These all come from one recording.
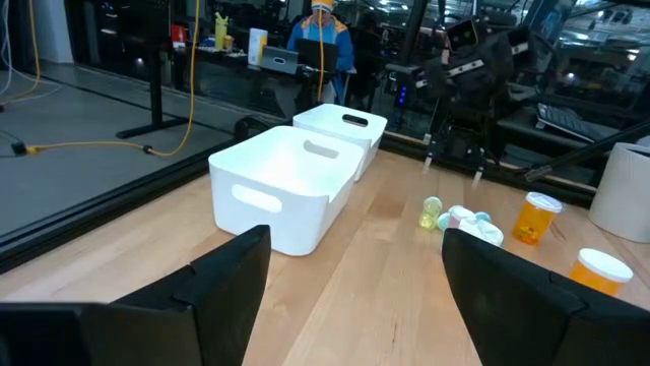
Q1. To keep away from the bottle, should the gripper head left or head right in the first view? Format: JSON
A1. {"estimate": "left"}

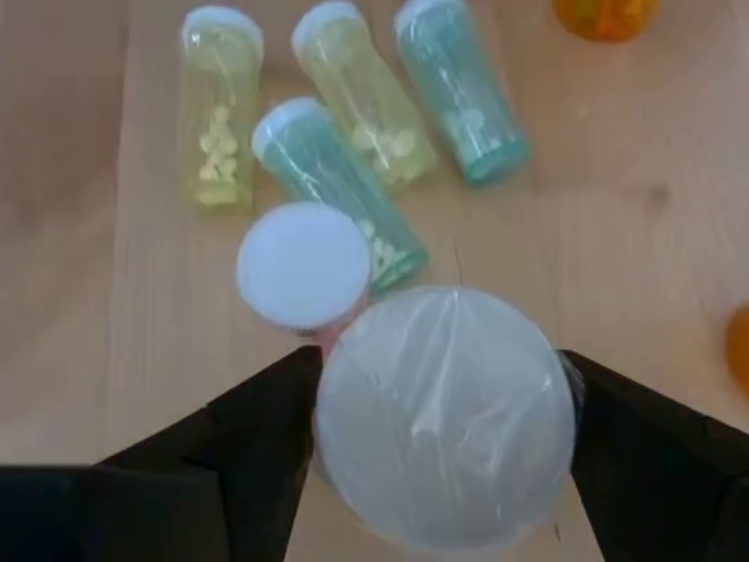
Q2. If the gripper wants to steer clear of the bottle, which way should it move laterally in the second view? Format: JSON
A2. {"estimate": "right"}

